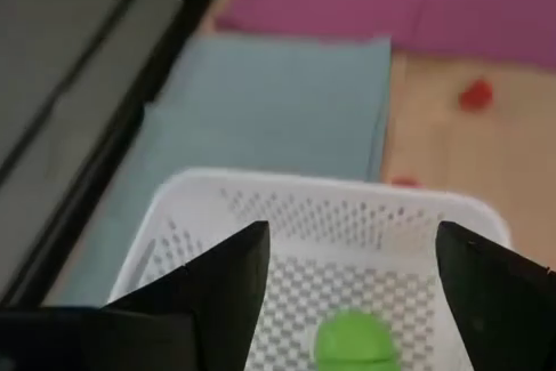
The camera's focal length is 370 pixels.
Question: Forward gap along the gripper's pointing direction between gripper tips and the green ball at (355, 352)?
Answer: 55 millimetres

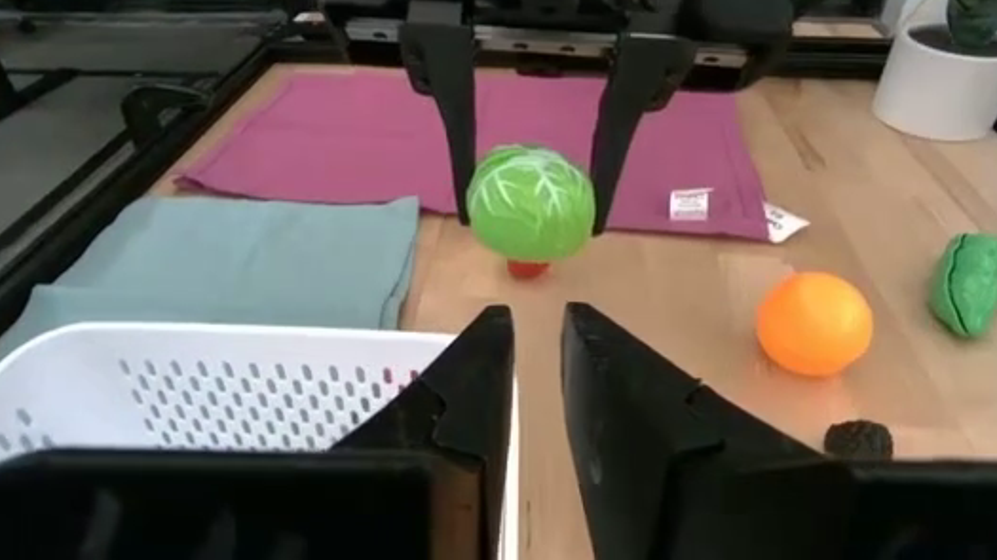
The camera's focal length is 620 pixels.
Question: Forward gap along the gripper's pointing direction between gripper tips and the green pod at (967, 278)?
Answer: 224 millimetres

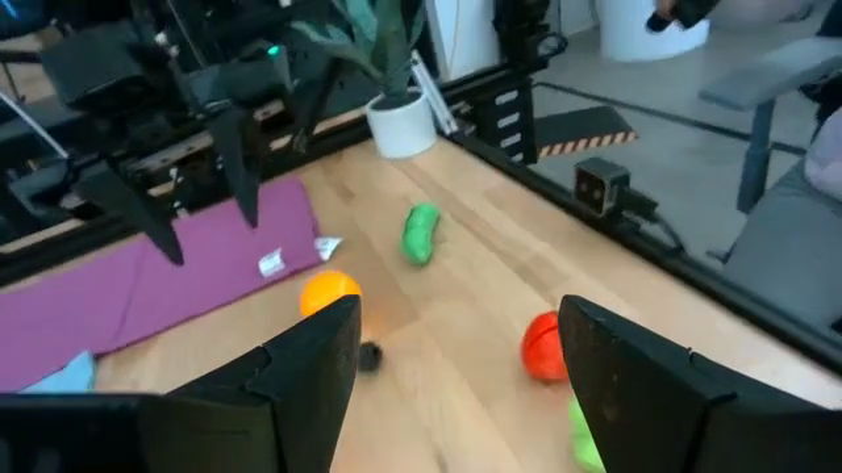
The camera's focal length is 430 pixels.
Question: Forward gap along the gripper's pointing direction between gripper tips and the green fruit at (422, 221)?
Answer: 331 millimetres

